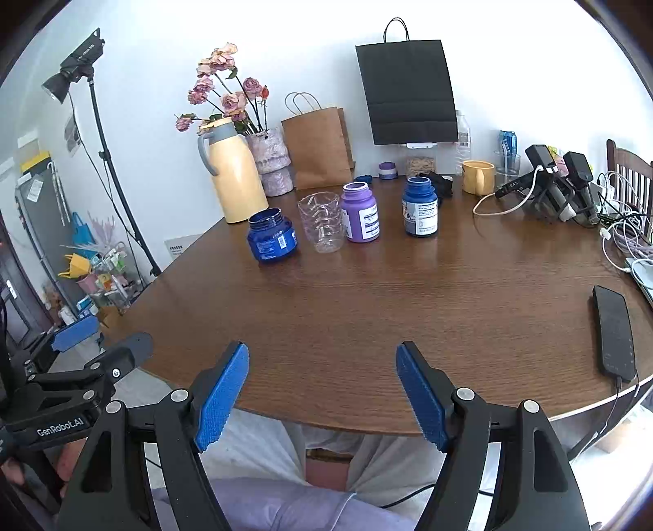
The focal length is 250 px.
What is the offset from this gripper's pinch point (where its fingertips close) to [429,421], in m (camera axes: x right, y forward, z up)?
(0.035, -0.059, -0.013)

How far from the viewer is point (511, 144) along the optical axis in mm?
546

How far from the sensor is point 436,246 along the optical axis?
38.6cm

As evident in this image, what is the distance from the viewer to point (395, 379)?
0.723 feet

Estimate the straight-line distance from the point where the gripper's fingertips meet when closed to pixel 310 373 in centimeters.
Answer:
13.5

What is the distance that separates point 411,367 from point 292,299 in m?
0.276

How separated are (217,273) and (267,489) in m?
0.391

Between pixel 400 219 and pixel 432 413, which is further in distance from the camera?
pixel 400 219

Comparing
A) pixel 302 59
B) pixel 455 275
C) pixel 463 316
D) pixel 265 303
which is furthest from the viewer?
pixel 302 59

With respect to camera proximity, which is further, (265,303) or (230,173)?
(230,173)

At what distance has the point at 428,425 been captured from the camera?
7.0 cm

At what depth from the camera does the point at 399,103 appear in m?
0.551

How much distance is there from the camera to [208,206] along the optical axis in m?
1.067

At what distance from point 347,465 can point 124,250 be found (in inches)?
76.43

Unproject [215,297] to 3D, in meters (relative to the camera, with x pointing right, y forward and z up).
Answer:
(-0.182, 0.401, -0.037)

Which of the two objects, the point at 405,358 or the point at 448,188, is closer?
the point at 405,358

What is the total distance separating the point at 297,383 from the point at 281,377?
2.1 centimetres

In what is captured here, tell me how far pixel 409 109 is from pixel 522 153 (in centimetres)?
43.0

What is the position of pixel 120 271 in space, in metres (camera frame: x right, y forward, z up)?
(-1.446, 1.368, 0.034)

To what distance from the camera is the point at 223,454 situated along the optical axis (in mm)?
280

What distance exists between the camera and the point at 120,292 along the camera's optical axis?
140.3 centimetres

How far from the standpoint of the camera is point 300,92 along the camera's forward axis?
67.2 centimetres

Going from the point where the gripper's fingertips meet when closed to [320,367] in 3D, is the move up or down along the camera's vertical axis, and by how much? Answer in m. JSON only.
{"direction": "down", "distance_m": 0.058}

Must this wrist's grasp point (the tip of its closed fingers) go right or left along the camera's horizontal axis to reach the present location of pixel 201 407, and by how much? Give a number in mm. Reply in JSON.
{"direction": "left", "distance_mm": 41}

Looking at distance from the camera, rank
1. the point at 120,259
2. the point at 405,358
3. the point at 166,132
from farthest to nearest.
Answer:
the point at 120,259 → the point at 166,132 → the point at 405,358

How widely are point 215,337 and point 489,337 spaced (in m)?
0.345

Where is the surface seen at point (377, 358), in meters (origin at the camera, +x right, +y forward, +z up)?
(0.056, 0.246, -0.085)
